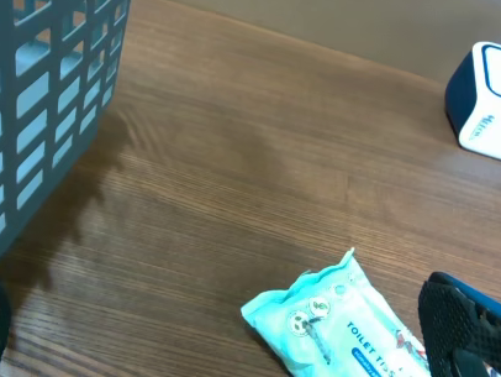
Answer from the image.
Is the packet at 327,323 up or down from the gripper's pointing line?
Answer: down
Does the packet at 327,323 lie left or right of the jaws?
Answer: right
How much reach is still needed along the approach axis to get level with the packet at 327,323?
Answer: approximately 8.8 centimeters
